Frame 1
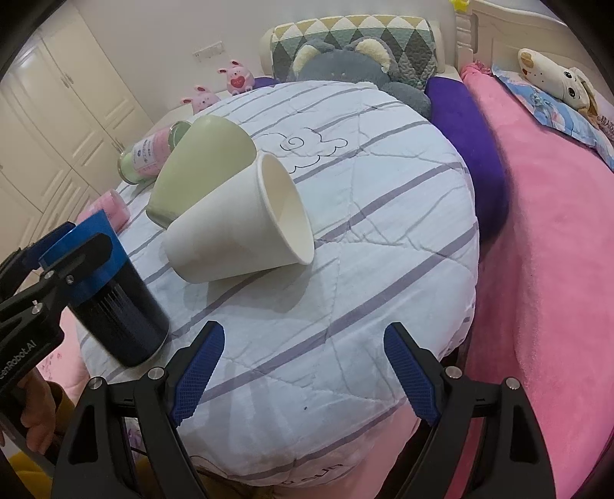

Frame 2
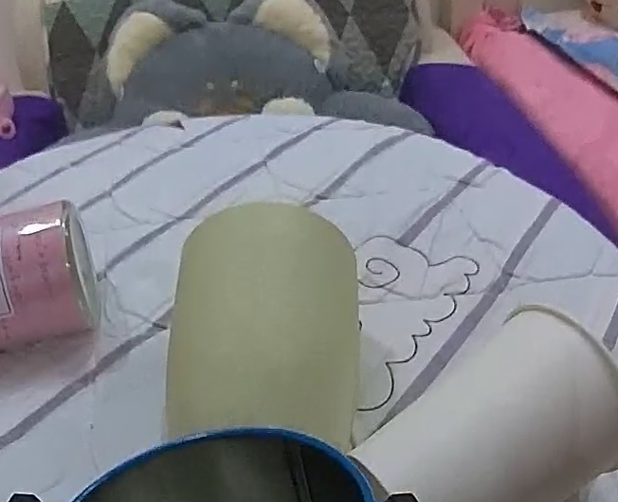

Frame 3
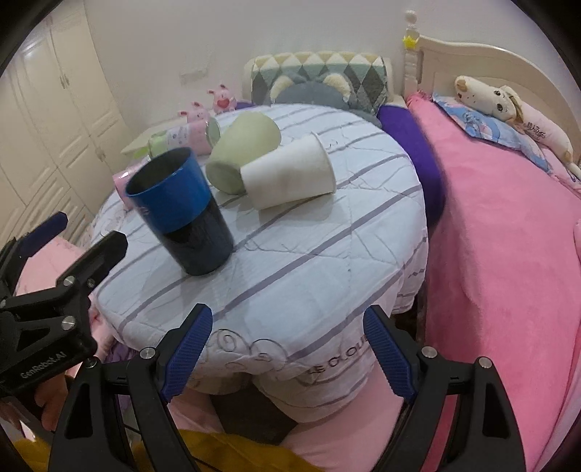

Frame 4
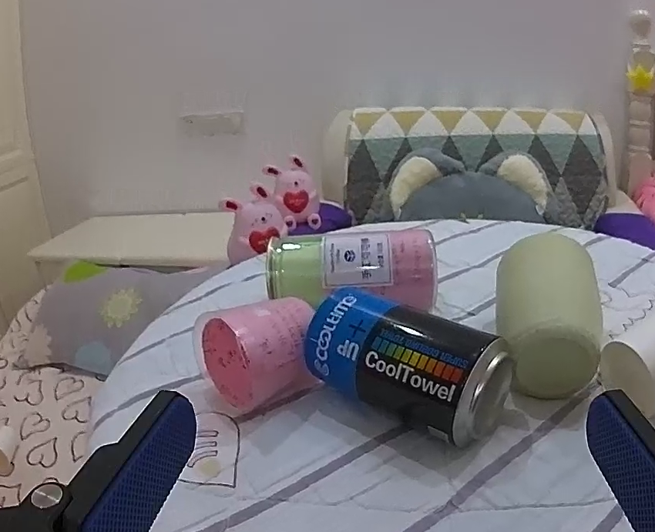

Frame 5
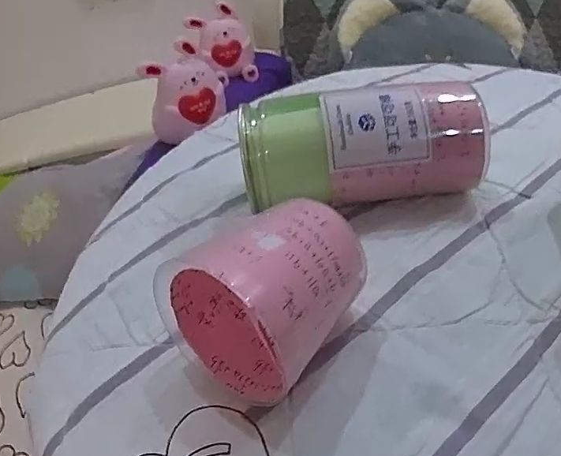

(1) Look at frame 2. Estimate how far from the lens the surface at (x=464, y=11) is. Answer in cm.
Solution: 112.6 centimetres.
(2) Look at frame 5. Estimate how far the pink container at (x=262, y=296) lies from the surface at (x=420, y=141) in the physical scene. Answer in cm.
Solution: 13.4 centimetres.
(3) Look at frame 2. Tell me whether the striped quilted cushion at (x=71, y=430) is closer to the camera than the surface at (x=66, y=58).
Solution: Yes.
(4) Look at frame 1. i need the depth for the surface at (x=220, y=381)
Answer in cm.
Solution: 13.6 centimetres.
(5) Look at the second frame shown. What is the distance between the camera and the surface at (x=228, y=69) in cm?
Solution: 85.7 centimetres.
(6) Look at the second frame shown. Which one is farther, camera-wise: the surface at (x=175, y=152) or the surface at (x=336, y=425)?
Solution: The surface at (x=175, y=152).
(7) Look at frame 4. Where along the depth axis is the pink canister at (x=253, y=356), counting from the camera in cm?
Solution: 26.0 centimetres.
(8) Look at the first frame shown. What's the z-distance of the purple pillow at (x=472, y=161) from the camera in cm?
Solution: 35.3 centimetres.
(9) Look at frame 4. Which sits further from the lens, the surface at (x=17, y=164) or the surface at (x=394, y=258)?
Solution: The surface at (x=17, y=164).
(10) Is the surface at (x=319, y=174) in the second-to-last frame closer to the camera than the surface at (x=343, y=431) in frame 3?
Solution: No.
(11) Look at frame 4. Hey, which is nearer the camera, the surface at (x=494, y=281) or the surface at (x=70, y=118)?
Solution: The surface at (x=494, y=281).
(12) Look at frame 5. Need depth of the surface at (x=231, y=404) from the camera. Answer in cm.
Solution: 18.7 centimetres.
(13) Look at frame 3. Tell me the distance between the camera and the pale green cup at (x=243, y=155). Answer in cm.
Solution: 24.4 centimetres.
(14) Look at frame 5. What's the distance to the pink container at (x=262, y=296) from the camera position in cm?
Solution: 15.6 centimetres.
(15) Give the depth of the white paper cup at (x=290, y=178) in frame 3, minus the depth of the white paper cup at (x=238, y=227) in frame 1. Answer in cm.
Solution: 9.1 centimetres.
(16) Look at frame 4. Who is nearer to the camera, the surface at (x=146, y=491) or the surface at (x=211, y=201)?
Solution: The surface at (x=146, y=491).
